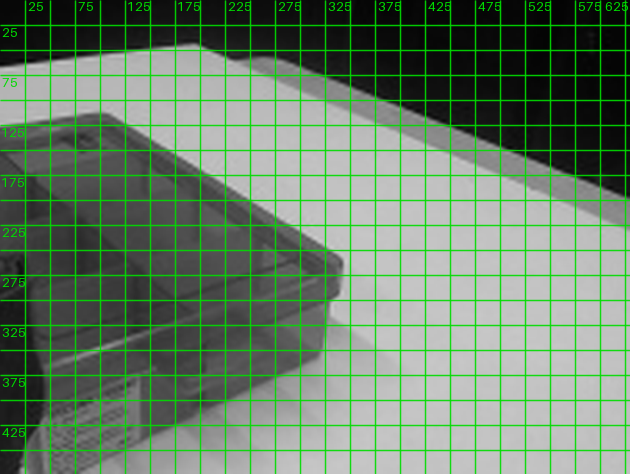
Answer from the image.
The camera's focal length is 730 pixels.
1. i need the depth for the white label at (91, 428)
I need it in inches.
Its depth is about 9 inches.
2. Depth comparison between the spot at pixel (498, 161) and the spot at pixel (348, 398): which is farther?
The farther one is the spot at pixel (498, 161).
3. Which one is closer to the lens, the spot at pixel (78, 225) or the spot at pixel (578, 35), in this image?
The spot at pixel (78, 225) is in front.
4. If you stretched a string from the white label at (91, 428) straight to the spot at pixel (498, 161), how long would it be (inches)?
Close to 17 inches.
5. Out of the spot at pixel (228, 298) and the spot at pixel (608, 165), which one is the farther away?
The spot at pixel (608, 165) is further away.
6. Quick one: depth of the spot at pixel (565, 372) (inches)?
Depth: 13 inches.
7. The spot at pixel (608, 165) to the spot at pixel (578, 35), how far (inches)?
Roughly 24 inches in a straight line.
